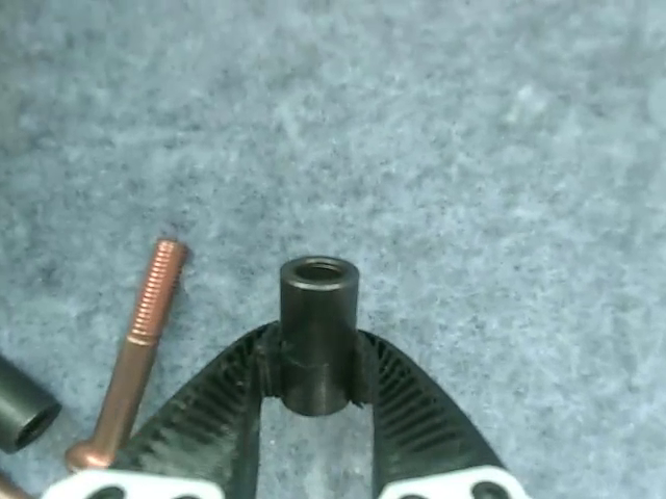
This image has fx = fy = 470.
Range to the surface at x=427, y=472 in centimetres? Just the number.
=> 7.8
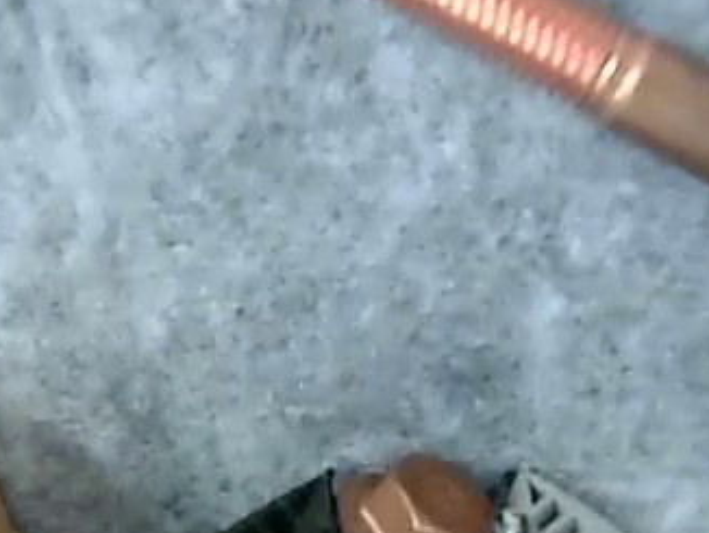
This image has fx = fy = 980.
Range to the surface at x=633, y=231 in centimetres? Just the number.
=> 10.3
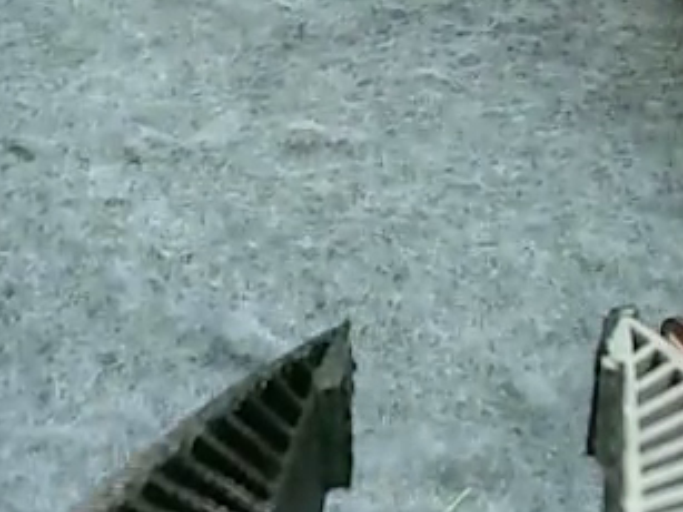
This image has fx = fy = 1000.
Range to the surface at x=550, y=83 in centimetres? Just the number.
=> 20.4
